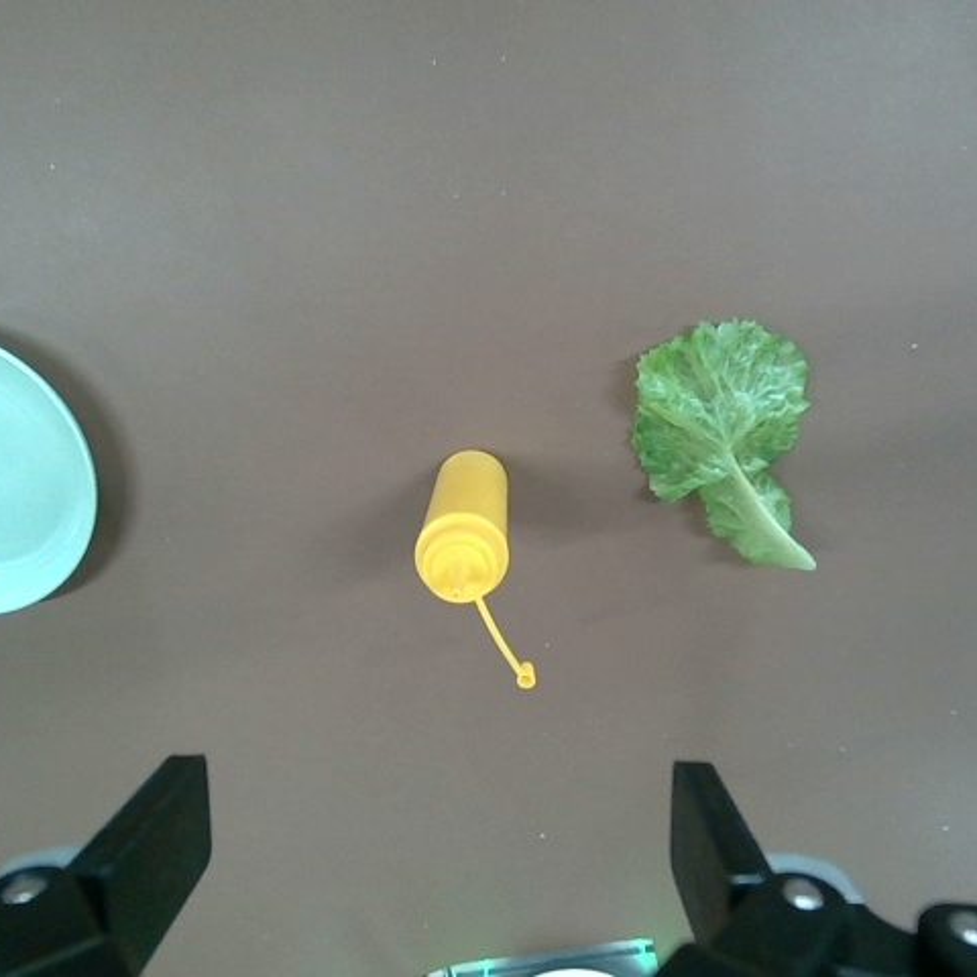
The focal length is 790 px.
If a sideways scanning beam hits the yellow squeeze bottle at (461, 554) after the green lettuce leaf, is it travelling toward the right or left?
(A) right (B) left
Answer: B
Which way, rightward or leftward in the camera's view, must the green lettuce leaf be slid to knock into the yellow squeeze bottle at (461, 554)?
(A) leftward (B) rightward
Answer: A
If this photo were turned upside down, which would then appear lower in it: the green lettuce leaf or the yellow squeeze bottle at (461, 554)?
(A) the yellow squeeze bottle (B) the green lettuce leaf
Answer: B
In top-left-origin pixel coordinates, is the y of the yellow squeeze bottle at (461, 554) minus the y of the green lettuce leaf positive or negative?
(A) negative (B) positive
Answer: B
